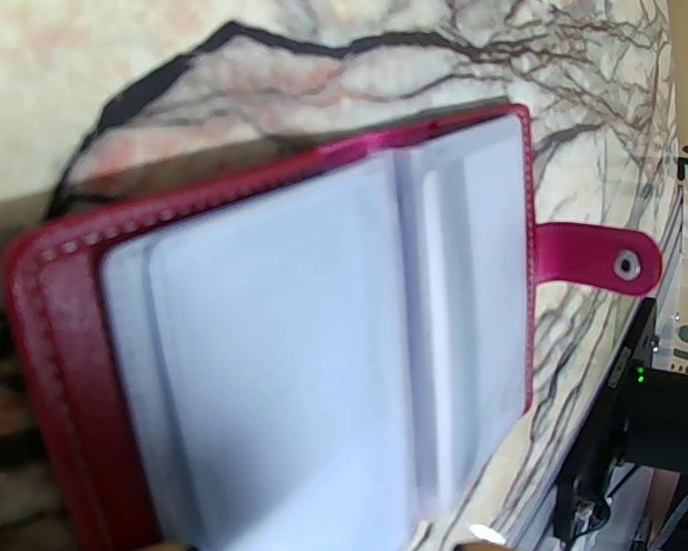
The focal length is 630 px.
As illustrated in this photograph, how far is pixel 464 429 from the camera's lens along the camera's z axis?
0.506 ft

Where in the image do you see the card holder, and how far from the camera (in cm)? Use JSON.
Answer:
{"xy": [55, 323], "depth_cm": 7.1}

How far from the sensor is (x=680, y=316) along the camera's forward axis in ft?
2.06

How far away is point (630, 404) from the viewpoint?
0.34m

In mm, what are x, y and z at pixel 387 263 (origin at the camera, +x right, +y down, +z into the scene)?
(8, -2, 122)

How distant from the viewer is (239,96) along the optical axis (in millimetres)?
97

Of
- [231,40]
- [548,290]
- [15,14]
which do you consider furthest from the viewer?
[548,290]

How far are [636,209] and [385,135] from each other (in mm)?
285

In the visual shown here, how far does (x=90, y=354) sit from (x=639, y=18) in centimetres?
39.0

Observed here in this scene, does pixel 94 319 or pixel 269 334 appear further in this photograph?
pixel 269 334

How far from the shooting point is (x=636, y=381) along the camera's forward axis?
34.4 centimetres

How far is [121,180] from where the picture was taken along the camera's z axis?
0.268 feet

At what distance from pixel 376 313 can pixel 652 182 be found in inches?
14.33

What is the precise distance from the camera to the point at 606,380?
1.099 ft

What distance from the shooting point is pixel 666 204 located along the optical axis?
1.558ft

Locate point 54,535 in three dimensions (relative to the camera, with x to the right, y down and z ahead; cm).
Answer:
(-4.2, 3.8, 7.8)

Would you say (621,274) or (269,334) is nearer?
(269,334)

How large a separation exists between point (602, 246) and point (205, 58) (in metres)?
0.14
